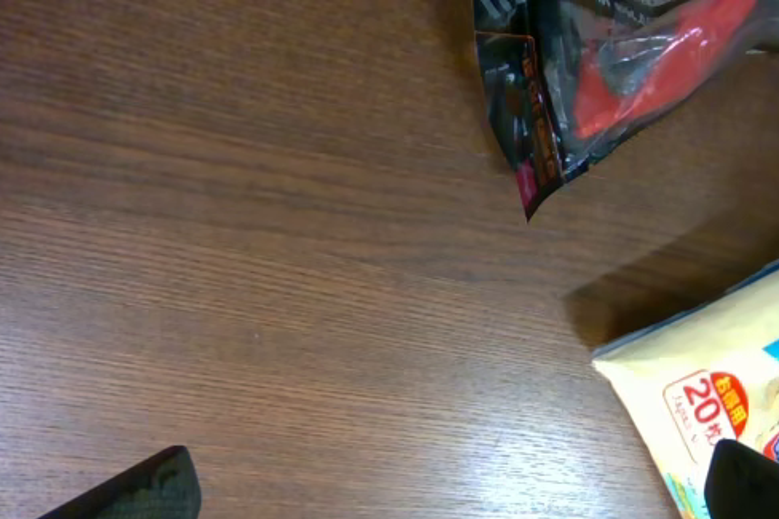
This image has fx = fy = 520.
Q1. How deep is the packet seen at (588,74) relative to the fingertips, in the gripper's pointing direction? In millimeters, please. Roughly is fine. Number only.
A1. 110

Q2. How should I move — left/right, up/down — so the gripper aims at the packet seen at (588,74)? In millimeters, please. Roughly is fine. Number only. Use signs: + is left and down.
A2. (-43, -61)

